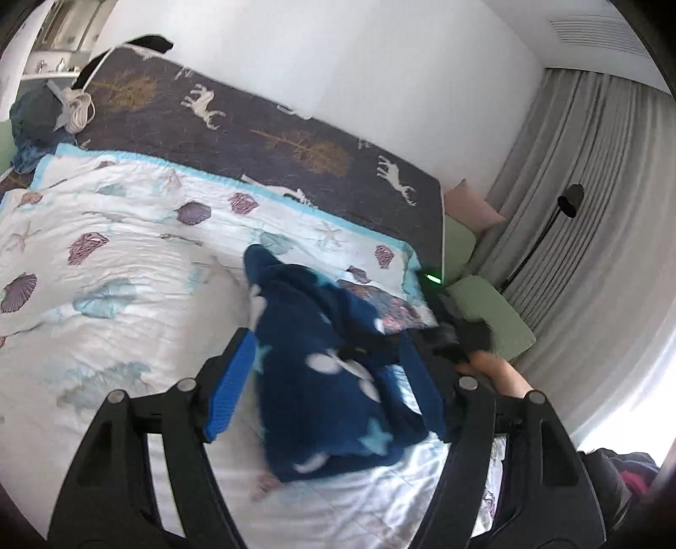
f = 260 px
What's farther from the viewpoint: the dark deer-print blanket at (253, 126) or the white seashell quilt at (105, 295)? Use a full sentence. Ranking the dark deer-print blanket at (253, 126) and the white seashell quilt at (105, 295) by depth, the farther comes out as the dark deer-print blanket.
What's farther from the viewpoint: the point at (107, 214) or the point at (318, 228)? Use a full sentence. Ranking the point at (107, 214) and the point at (318, 228) by depth, the farther comes out as the point at (318, 228).
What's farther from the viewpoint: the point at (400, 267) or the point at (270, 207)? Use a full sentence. Ranking the point at (400, 267) and the point at (270, 207) by depth, the farther comes out as the point at (400, 267).
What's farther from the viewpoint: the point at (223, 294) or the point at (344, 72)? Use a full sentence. Ranking the point at (223, 294) and the point at (344, 72) by depth, the farther comes out as the point at (344, 72).
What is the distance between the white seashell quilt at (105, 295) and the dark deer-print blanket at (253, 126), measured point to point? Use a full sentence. The 3D distance between the white seashell quilt at (105, 295) and the dark deer-print blanket at (253, 126) comes to 890 mm.
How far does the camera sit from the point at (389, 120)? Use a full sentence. From the lens, the point at (389, 120) is about 1176 mm away.
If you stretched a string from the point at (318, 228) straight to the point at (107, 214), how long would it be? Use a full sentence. Measured in 3D, the distance from the point at (318, 228) to the point at (107, 214) is 672 mm.
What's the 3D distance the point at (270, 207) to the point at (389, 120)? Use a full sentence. distance from the point at (270, 207) to the point at (389, 120) is roughly 852 mm
